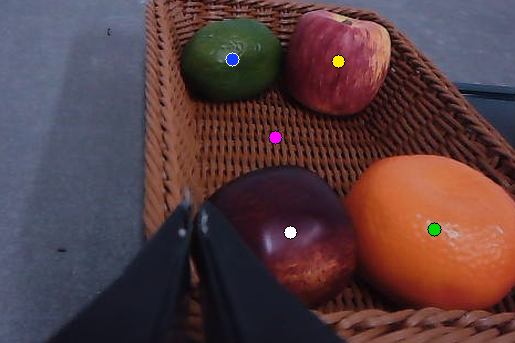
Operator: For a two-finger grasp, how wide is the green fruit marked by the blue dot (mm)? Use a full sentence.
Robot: The span of the green fruit marked by the blue dot from edge to edge is 73 mm.
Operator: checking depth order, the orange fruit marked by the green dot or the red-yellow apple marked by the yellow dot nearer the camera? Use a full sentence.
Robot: Out of the orange fruit marked by the green dot and the red-yellow apple marked by the yellow dot, closest to the camera is the orange fruit.
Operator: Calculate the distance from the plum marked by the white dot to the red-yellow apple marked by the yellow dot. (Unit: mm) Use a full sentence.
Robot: Between the plum marked by the white dot and the red-yellow apple marked by the yellow dot, the distance is 168 mm.
